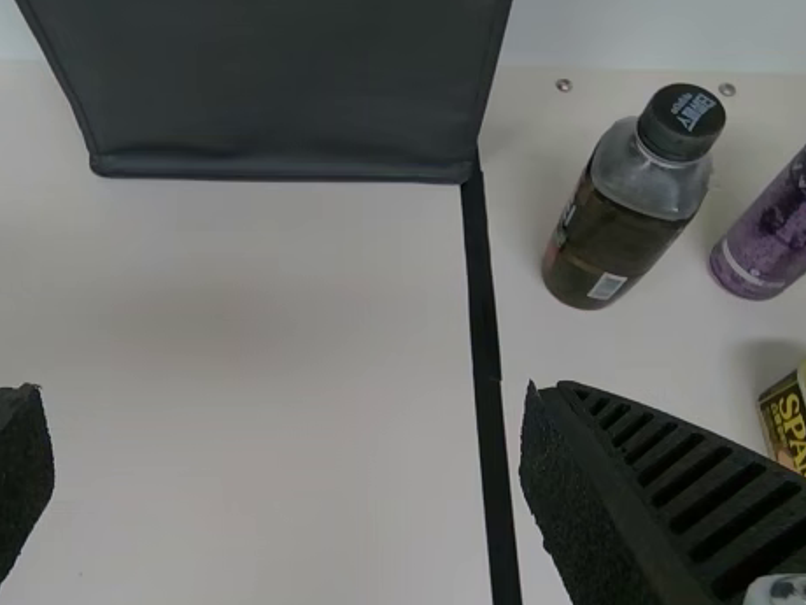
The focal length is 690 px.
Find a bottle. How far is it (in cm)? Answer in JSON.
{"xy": [643, 183], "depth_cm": 38.2}
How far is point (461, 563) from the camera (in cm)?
42.1
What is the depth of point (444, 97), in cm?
47.1
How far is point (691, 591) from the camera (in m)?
0.069
